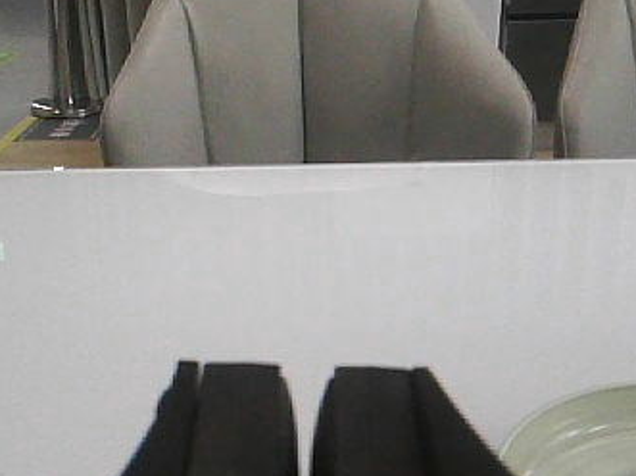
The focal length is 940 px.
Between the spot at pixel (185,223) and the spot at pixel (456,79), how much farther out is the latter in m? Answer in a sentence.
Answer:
Depth difference is 0.340 meters.
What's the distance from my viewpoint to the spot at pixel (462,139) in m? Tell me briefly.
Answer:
Somewhere near 1.104 meters.
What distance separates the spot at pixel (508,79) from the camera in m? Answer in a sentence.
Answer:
I'd estimate 1.080 meters.
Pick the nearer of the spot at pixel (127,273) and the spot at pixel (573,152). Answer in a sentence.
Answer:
That's the spot at pixel (127,273).
